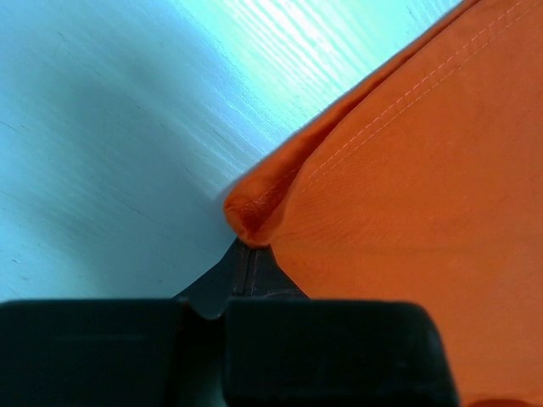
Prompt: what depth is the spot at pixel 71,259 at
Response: about 14.0 cm

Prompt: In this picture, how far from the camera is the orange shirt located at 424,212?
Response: about 15.8 cm

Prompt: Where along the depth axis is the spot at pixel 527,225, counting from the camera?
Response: about 17.4 cm

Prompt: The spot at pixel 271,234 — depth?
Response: about 14.0 cm

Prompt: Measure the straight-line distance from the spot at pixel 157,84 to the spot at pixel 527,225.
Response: about 19.3 cm

